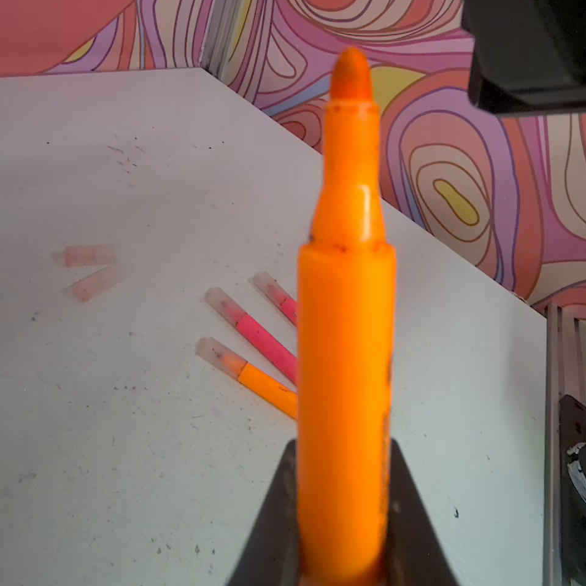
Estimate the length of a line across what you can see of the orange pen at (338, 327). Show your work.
True size ≈ 1.4 cm
Edges: (298, 326), (392, 329)
Size in pixels = √((392 - 298)² + (329 - 326)²) = 94 px
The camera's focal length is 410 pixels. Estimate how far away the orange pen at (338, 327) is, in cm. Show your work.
Depth = focal length · true size / size in pixels = 410 · 1.4 / 94 = 6.1 cm
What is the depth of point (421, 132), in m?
0.674
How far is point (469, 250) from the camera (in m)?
0.698
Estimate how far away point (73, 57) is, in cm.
57.2
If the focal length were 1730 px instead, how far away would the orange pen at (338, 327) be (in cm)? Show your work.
Depth = focal length · true size / size in pixels = 1730 · 1.4 / 94 = 25.8 cm
